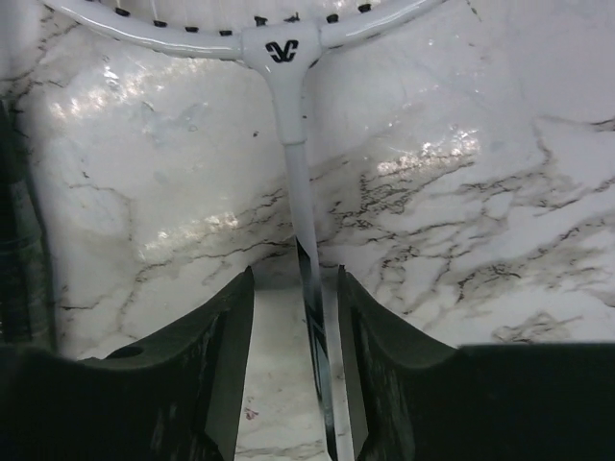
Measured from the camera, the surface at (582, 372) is 3 cm away.
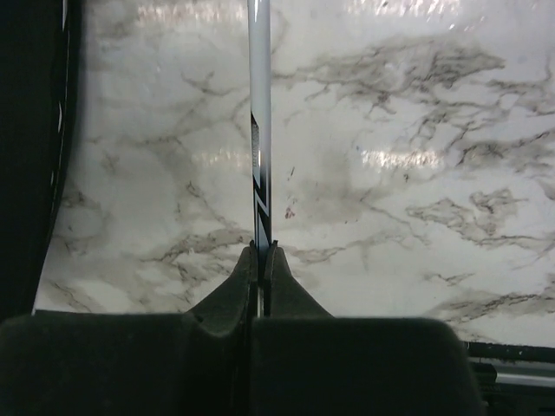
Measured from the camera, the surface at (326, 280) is 26 cm away.
